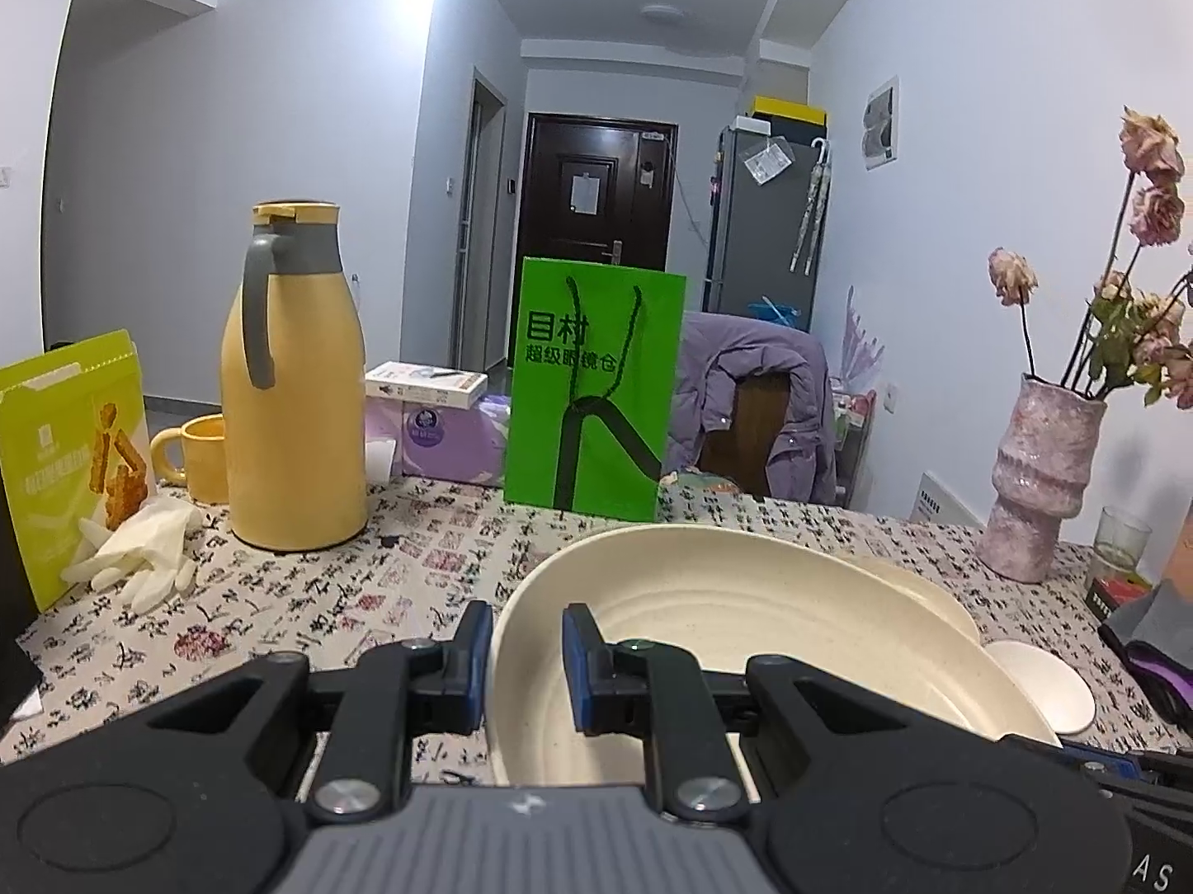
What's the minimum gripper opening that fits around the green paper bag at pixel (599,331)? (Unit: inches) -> 6.6 in
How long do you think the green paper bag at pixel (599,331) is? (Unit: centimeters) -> 26.5 cm
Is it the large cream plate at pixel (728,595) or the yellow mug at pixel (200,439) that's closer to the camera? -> the large cream plate
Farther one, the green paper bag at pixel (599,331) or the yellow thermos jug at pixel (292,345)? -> the green paper bag
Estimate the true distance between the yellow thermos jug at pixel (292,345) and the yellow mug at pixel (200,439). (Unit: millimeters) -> 198 mm
